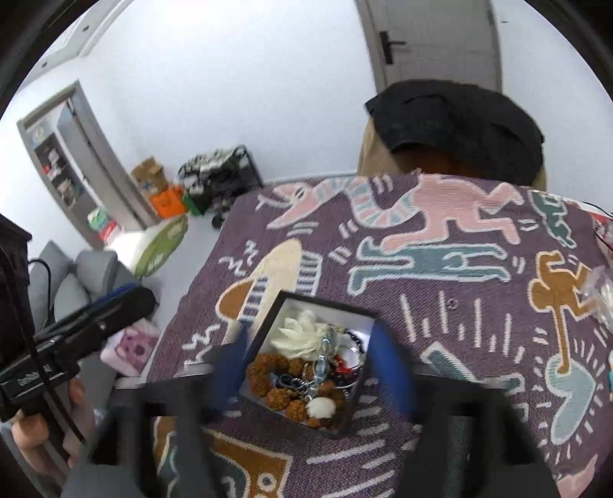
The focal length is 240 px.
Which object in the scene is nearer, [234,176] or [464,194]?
[464,194]

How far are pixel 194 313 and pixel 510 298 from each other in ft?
1.422

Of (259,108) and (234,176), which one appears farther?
(234,176)

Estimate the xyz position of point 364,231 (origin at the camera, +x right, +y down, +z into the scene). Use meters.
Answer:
(0.082, -0.048, 0.345)

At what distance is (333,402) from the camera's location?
0.147 meters

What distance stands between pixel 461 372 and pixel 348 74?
5.150ft

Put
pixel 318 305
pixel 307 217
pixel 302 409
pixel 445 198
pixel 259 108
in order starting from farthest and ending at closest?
pixel 259 108 > pixel 307 217 > pixel 445 198 > pixel 318 305 > pixel 302 409

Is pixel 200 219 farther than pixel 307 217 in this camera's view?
Yes

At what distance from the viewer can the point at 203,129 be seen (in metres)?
1.539

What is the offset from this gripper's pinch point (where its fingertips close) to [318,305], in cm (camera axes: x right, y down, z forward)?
(0.7, 0.5, 10.2)

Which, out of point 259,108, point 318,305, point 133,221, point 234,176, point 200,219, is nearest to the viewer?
point 318,305

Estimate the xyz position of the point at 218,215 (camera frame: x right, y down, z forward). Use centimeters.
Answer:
(-75.9, -39.6, 181.9)

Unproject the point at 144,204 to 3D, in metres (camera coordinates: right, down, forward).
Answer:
(-1.850, -0.665, 2.104)

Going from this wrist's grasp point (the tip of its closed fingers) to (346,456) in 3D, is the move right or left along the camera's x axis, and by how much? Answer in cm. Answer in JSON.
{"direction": "right", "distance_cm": 3.3}

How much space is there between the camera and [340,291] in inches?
11.43

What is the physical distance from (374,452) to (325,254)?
26.0cm

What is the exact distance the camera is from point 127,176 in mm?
1848

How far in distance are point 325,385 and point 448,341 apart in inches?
5.64

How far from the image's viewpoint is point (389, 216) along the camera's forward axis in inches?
13.92

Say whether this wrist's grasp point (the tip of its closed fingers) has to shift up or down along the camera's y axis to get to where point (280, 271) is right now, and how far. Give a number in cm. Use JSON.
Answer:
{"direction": "up", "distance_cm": 2.6}

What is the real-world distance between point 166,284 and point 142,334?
1.741 feet

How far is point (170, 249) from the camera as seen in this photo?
183.2cm

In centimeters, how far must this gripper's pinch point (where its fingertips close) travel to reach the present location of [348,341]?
12.7

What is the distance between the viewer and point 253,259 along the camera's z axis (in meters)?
0.366

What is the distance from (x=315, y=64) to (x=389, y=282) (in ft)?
4.890

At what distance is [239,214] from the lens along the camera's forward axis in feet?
1.459

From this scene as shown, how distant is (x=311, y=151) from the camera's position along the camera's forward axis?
1599mm
